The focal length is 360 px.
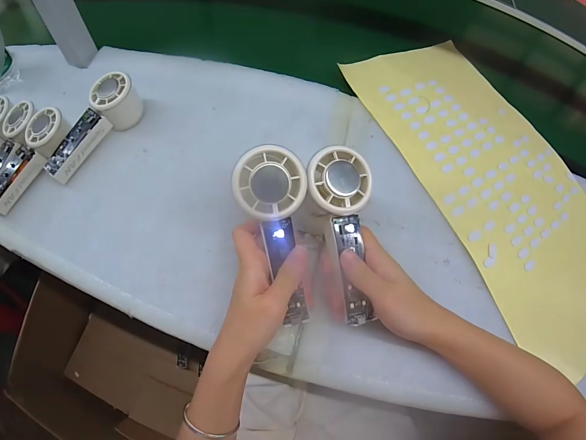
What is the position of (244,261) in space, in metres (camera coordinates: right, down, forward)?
(-0.038, 0.033, 0.286)

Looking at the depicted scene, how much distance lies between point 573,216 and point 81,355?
3.837ft

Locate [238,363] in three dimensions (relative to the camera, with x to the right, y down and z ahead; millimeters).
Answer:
(-44, 118, 279)

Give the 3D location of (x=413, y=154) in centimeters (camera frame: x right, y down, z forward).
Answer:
(14.2, -7.6, 40.2)

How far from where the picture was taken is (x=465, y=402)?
0.298 meters

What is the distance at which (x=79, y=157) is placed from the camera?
370 mm

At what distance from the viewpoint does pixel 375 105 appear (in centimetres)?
42.9

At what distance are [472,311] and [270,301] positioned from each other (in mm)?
219

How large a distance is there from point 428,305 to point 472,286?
0.342 feet

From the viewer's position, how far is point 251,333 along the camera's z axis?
27.0 cm

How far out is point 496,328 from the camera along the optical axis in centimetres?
32.9

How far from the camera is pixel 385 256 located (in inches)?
11.76

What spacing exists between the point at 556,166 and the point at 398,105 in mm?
251

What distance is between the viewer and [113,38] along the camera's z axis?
95.4cm

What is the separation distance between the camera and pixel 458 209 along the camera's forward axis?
1.226 feet

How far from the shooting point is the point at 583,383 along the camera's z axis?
0.979 feet

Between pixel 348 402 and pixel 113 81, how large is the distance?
0.548 meters

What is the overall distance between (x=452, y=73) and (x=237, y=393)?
498 mm
